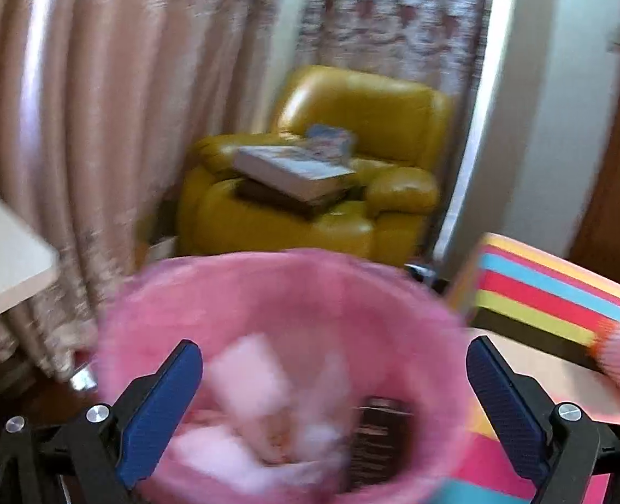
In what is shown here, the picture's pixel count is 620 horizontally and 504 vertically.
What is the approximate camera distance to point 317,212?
106.2 cm

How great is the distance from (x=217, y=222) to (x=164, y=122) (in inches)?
17.18

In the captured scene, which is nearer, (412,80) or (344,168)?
(344,168)

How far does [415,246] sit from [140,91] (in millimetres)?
1011

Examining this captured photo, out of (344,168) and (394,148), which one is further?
(394,148)

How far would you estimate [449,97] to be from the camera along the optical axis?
4.891 feet

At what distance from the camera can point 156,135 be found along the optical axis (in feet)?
3.54

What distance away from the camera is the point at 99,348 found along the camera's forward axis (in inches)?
6.60

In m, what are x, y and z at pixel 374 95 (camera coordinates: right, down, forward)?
(0.291, -0.734, 1.438)

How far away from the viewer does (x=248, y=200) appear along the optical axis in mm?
1081

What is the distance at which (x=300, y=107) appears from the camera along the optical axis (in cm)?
155.5

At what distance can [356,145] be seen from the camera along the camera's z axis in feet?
4.92

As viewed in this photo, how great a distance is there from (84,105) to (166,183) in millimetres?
595

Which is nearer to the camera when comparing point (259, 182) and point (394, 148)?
point (259, 182)

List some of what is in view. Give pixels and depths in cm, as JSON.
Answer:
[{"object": "pink-lined wastebasket", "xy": [279, 300], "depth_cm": 31.5}]

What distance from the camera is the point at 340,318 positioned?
0.30 m

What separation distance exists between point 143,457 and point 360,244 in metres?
0.95

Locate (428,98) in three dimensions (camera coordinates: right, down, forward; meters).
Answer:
(0.558, -0.739, 1.428)
